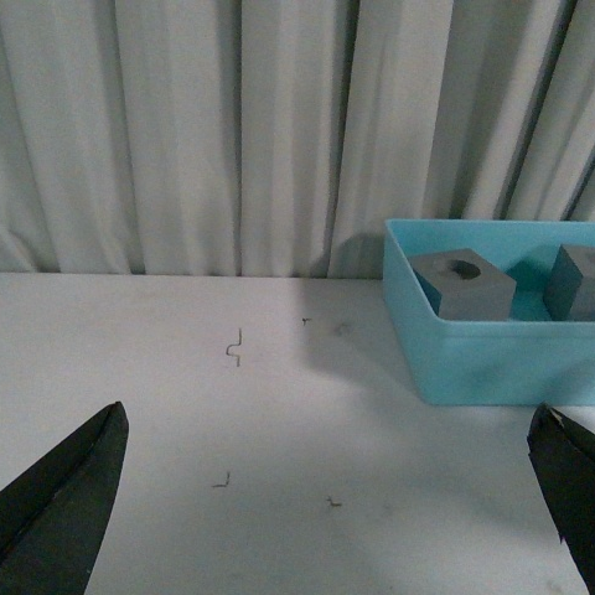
[request] remaining end effector advance to the light blue box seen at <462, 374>?
[reply] 283 millimeters
[request] Lateral offset, tool tip to the cube seen at <465, 288>?
[reply] 185 millimeters right
[request] What is the forward (approach-axis) distance from the jaw tips to the cube seen at <465, 288>?
[reply] 361 millimeters
[request] What lateral offset do the fingertips have to make up to be aligned with the light blue box?
[reply] 166 millimeters right
